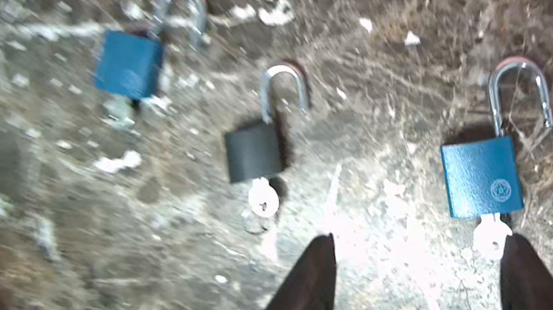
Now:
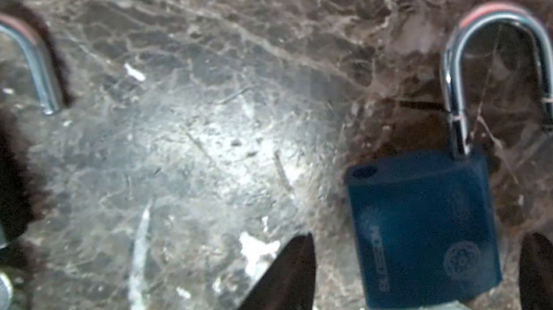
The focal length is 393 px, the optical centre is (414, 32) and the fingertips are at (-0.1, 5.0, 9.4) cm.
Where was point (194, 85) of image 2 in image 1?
[367, 100]
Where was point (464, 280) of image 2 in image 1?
[501, 201]
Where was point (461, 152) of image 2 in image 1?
[499, 132]
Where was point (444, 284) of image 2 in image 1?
[491, 203]
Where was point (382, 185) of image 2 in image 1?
[458, 147]
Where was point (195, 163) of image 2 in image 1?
[364, 140]
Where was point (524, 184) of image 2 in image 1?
[537, 159]
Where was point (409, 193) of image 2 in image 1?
[471, 151]
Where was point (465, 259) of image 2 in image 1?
[502, 189]
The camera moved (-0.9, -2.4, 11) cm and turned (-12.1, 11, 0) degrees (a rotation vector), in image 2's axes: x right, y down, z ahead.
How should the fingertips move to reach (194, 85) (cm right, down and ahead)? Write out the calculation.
Match in image 1: (367, 100)
Lens distortion: small
Without the rotation = (367, 100) rotated by (12.1, -11, 0) degrees = (289, 17)
Shift in x = 289 − 194 = 95 px
Pixels from centre = 289 − 414 = -125 px
Depth = (focal length × move right − pixels from centre × move ahead) ÷ shift = (393 × (-0.9) − (-125) × 11) ÷ 95 = (-353.7 − (-1375)) ÷ 95 = 1021.3 ÷ 95 = 10.8 cm
Right of the camera = (x − centre x) × depth ÷ focal length = (194 − 414) × 10.8 ÷ 393 = -6.0 cm
Down from the camera = (y − centre y) × depth ÷ focal length = (85 − 32) × 10.8 ÷ 393 = 1.5 cm
From the fingertips = (right, down, depth) − fingertips = (-6.0, 1.5, 10.8) − (-0.1, 5.0, 9.4) = (-5.9, -3.5, 1.4) cm
If I closed now, would that point be between the fingertips? no
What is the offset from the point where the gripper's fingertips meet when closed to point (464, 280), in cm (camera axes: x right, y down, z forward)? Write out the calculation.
Match in image 1: (501, 201)
Lens distortion: small
Without the rotation = (501, 201) rotated by (12.1, -11, 0) degrees = (421, 107)
Shift in y = 107 − 280 = -173 px
Pixels from centre = 107 − 32 = 75 px
Depth = (focal length × move down − pixels from centre × move ahead) ÷ shift = (393 × (-2.4) − 75 × 11) ÷ (-173) = (-943.2 − 825) ÷ (-173) = -1768.2 ÷ (-173) = 10.2 cm
Right of the camera ≈ 1.3 cm
Down from the camera ≈ 6.0 cm
From the fingertips = (right, down, depth) − fingertips = (1.3, 6.0, 10.2) − (-0.1, 5.0, 9.4) = (1.4, 1.0, 0.8) cm
If I closed now, would that point be between the fingertips? maybe
